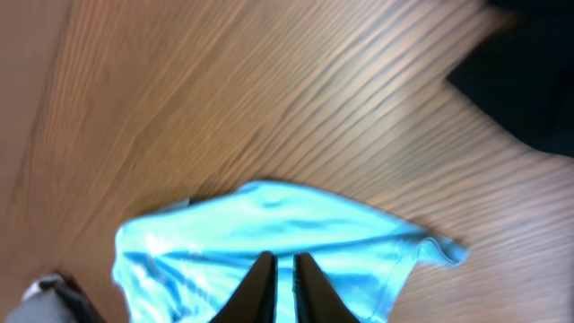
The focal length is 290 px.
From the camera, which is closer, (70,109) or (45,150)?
(70,109)

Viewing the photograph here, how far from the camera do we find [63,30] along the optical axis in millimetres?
352

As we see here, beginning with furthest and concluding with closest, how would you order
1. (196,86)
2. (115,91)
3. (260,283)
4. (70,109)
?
(70,109), (115,91), (196,86), (260,283)

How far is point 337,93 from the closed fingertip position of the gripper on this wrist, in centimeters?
18.3

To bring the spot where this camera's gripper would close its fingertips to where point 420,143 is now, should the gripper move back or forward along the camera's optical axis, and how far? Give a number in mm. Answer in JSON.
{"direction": "forward", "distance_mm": 139}

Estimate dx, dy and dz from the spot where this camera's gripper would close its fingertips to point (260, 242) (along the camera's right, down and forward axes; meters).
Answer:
(-0.029, 0.064, 0.256)

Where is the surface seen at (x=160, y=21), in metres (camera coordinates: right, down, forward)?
(-0.125, -0.140, 0.293)

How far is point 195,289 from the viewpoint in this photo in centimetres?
43.8

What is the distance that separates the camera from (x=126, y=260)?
482 millimetres

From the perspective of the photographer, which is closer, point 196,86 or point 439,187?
point 439,187

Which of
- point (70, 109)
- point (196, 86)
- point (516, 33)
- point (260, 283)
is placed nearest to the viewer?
point (260, 283)

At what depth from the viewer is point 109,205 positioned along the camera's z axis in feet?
1.52

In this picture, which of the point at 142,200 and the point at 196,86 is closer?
the point at 196,86

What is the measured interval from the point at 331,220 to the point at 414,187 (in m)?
0.09

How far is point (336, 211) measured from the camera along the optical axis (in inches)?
11.38

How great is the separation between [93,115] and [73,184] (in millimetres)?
167

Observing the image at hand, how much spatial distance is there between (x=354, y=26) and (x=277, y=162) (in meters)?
0.14

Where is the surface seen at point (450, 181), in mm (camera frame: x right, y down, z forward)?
(135, 17, 235)

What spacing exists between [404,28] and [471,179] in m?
0.13

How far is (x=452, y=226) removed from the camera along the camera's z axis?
9.75 inches

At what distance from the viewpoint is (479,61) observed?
0.649 feet

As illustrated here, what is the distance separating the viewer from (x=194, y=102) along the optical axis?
314mm

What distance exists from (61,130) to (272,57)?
38.1 cm

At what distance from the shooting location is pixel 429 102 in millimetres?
220

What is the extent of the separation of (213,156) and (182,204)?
3.90 inches

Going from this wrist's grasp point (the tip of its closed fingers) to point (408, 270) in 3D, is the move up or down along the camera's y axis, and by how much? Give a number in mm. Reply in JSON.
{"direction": "down", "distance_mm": 72}

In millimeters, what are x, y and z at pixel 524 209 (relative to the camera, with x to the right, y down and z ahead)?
(183, 38, 220)
